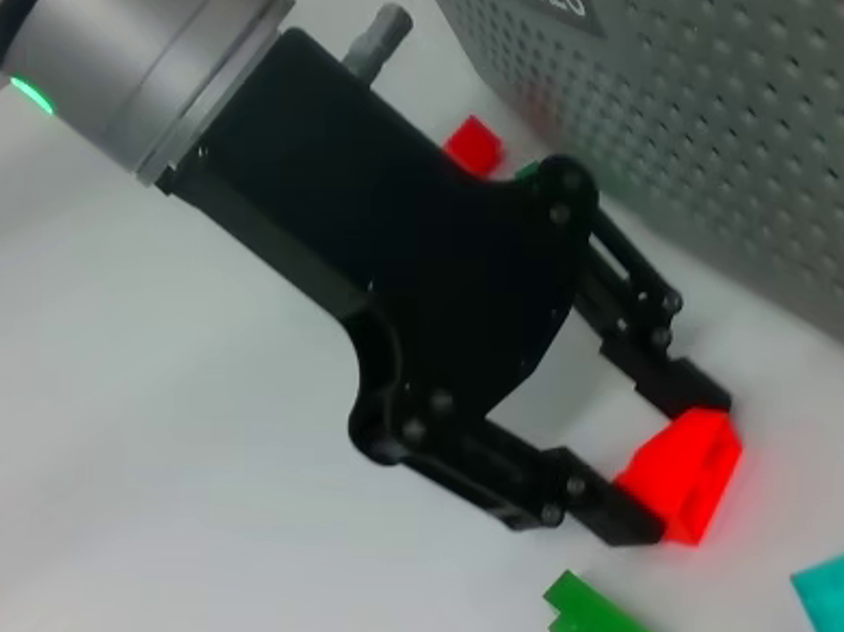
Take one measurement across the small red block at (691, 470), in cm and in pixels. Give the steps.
Physical size ≈ 2.1 cm
Opposite edges: (658, 436), (720, 500)
Size in the image = √((720 - 658)² + (500 - 436)²) = 89 px
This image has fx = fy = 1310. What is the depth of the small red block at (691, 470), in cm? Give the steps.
Distance = focal length × physical size / size in the image = 1310 × 2.1 / 89 = 30.9 cm
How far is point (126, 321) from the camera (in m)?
0.530
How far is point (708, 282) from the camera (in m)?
0.386
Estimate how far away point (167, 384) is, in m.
0.486
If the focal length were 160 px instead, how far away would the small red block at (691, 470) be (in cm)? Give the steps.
Distance = focal length × physical size / size in the image = 160 × 2.1 / 89 = 3.8 cm
